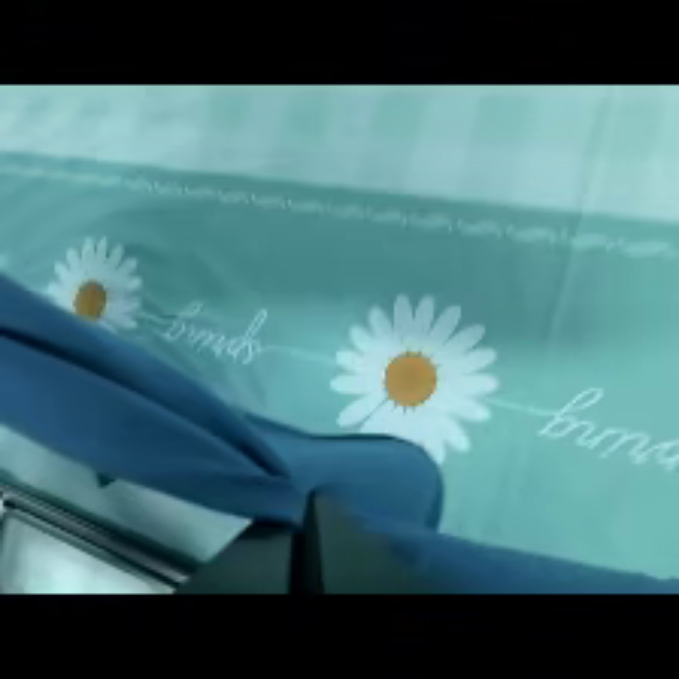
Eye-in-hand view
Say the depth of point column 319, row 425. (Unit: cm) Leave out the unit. 51.2
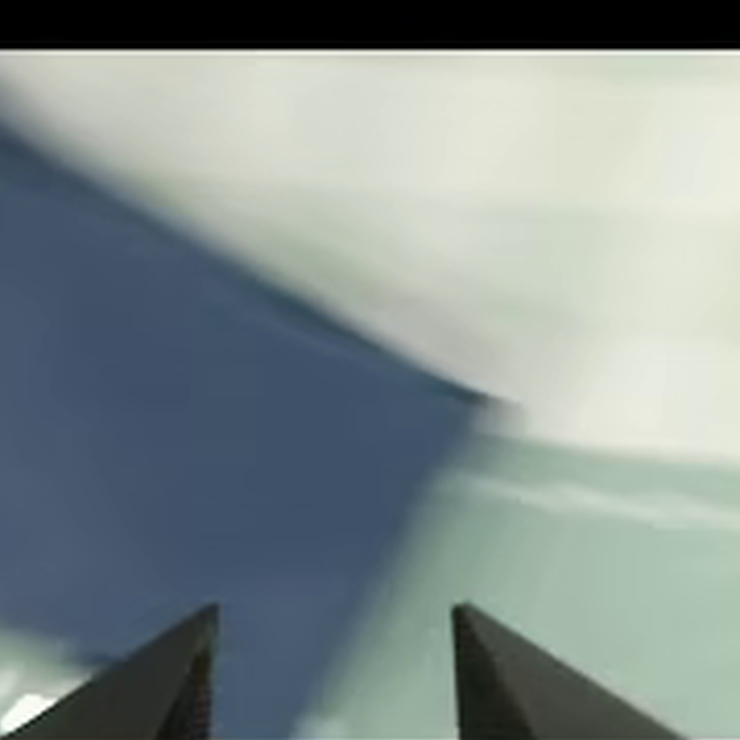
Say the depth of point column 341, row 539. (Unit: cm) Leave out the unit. 36.1
